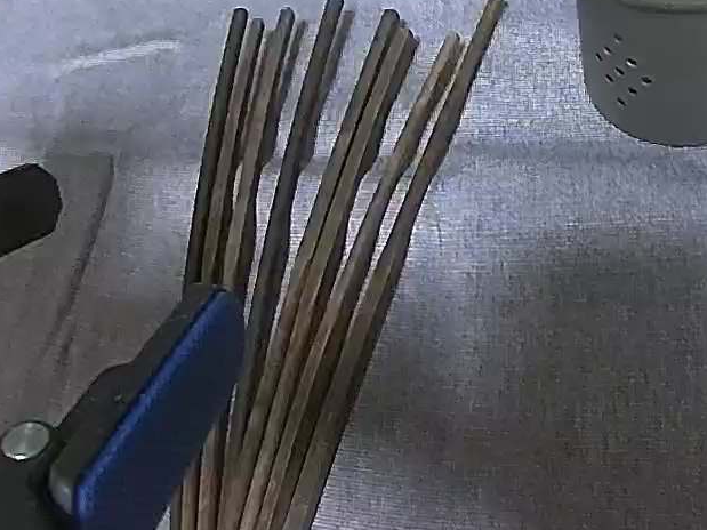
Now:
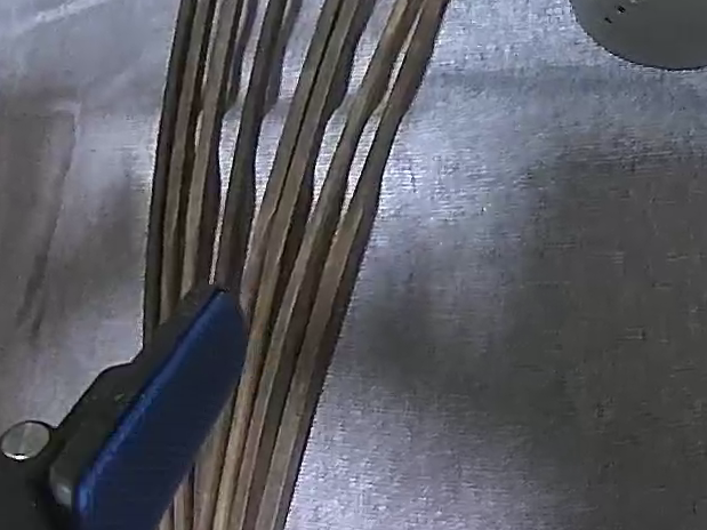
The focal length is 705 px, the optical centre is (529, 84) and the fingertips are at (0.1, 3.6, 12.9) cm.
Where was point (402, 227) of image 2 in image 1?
[428, 278]
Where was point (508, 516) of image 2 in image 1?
out of view
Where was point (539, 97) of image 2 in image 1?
[556, 167]
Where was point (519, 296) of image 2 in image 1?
[534, 342]
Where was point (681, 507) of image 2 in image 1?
out of view
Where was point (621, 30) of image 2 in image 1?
[632, 110]
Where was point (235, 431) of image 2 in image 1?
[264, 454]
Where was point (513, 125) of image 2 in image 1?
[532, 190]
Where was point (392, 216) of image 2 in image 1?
[419, 267]
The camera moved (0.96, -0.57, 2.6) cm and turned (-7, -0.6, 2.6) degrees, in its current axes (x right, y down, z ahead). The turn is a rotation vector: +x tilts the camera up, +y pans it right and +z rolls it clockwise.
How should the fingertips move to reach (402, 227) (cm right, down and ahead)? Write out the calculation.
Match in image 1: (428, 278)
Lens distortion: small
With the camera's turn undone = (428, 278) rotated by (7, 0.6, -2.6) degrees = (445, 192)
Shift in x = 445 - 402 = 43 px
Pixels from centre = 445 - 529 = -84 px
Depth = (focal length * move right - pixels from centre * move ahead) / shift = (705 * 0.96 - (-84) * 2.6) / 43 = (676.8 - (-218.4)) / 43 = 895.2 / 43 = 20.8 cm
Right of the camera = (x - centre x) * depth / focal length = (402 - 529) * 20.8 / 705 = -3.7 cm
Down from the camera = (y - centre y) * depth / focal length = (227 - 84) * 20.8 / 705 = 4.2 cm
From the fingertips = (right, down, depth) - fingertips = (-3.7, 4.2, 20.8) - (0.1, 3.6, 12.9) = (-3.8, 0.6, 7.9) cm
Between the fingers? no
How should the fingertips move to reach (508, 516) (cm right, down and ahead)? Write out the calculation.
Match in image 1: out of view, so can't triangulate
Depth by eye: about 15.8 cm
Right of the camera: about -0.5 cm
Down from the camera: about 11.2 cm
From the fingertips = (right, down, depth) - fingertips = (-0.5, 11.2, 15.8) - (0.1, 3.6, 12.9) = (-0.6, 7.6, 2.9) cm
Between the fingers? no
